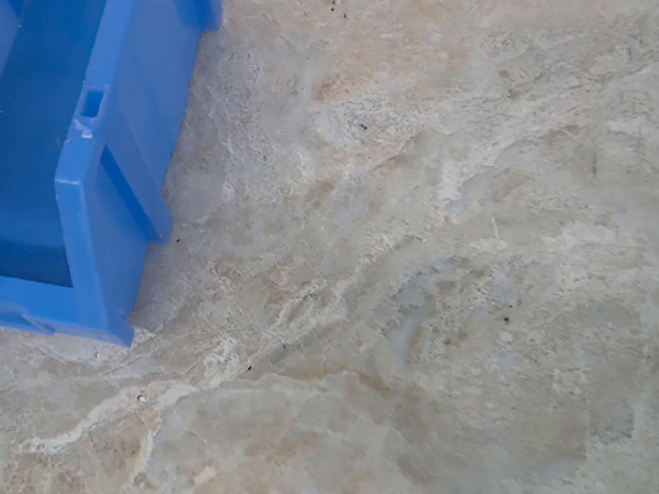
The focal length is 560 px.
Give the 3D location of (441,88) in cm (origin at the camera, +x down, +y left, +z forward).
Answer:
(-8.4, -6.0, 33.6)

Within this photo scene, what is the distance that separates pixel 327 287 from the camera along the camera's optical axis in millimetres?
293

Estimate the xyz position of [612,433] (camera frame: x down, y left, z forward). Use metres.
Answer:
(0.078, -0.122, 0.272)

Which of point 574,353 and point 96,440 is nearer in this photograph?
point 96,440

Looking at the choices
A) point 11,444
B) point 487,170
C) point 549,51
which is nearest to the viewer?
point 11,444

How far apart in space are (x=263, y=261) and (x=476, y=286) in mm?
108

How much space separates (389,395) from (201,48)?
0.226 metres

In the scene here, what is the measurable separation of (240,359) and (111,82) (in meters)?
0.139

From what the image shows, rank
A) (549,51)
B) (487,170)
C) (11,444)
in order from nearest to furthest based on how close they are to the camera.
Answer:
(11,444), (487,170), (549,51)

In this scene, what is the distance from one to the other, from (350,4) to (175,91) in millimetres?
125

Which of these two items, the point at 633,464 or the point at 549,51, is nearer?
the point at 633,464

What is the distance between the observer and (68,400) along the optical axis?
26.9cm

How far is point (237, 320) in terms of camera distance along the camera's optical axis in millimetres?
285

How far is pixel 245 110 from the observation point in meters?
0.331

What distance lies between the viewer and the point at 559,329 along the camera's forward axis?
0.288m

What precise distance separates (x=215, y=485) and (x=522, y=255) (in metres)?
0.184

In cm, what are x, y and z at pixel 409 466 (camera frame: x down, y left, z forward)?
(9.4, -3.4, 26.3)

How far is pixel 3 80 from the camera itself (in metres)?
0.339

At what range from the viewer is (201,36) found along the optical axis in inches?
13.84

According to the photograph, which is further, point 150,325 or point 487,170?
point 487,170

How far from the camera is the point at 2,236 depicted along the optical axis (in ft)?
0.982

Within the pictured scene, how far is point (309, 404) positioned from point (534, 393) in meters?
0.103

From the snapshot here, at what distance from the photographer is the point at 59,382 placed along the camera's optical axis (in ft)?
0.891
